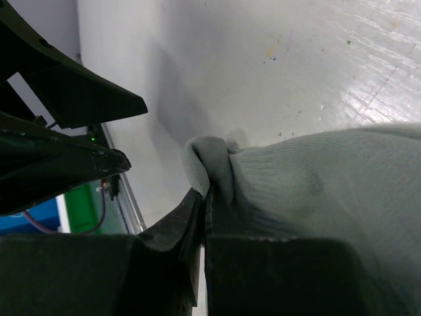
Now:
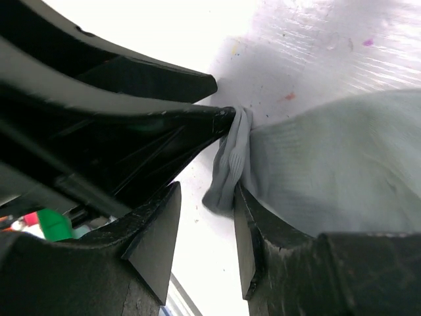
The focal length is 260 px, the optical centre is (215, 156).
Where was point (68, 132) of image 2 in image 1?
out of view
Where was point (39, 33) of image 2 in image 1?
out of view
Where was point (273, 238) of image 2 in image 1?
on the gripper
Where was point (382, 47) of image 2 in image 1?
out of view
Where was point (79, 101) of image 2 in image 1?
out of view
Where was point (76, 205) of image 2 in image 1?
moved
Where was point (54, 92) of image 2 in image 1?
out of view
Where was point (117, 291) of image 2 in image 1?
on the gripper
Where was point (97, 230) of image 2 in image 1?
on the gripper
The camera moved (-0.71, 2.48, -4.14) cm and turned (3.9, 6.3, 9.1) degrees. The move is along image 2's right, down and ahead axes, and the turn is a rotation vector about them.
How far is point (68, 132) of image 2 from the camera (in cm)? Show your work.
Same point in image 1: out of view, so can't triangulate
Estimated depth ≈ 9.8 cm
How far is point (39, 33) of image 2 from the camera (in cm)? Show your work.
Same point in image 1: out of view, so can't triangulate
Estimated depth ≈ 11.2 cm
